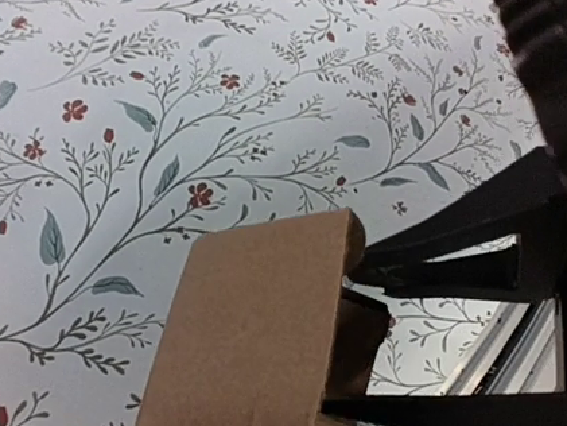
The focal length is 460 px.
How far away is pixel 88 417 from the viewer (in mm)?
197

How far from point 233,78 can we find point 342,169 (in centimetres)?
9.6

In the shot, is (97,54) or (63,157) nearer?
(63,157)

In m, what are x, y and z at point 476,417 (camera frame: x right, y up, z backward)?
(0.045, -0.047, -0.093)

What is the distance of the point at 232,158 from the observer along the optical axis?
0.278 meters

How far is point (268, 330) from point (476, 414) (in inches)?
2.14

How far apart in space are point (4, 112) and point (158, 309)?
0.510ft

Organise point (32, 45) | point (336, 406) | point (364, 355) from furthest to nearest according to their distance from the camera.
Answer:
1. point (32, 45)
2. point (364, 355)
3. point (336, 406)

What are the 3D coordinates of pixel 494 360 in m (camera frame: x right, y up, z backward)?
(0.148, -0.102, -0.286)

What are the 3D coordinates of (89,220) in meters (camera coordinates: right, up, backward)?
(-0.106, -0.003, -0.236)

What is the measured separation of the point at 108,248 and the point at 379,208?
171 millimetres

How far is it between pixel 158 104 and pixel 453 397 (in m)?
0.242

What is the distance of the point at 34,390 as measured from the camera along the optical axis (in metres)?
0.193

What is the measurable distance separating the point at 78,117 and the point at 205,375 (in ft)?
0.663

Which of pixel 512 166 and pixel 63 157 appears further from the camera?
pixel 63 157

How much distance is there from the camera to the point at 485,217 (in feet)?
0.398

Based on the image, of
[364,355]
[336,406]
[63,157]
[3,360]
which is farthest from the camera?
[63,157]

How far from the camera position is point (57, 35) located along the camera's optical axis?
27.5 cm

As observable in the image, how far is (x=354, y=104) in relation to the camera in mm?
327

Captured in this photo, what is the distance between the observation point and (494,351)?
0.946 ft

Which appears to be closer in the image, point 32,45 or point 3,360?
point 3,360

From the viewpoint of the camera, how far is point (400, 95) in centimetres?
34.7

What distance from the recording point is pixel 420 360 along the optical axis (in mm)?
264
